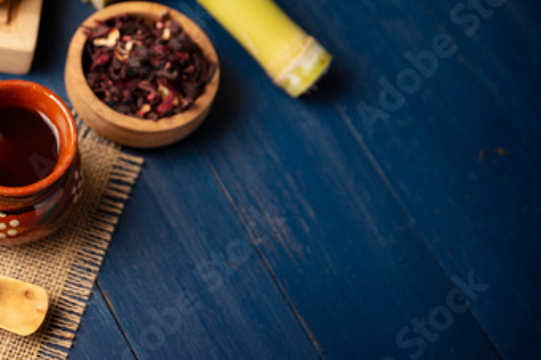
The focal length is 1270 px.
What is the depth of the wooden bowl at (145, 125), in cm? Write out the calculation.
Edges: (64, 75), (220, 75)
Real size ≈ 9.3 cm
Size in pixels = 220 - 64 = 156 px
Depth = focal length · real size / size in pixels = 1270 · 9.3 / 156 = 75.7 cm
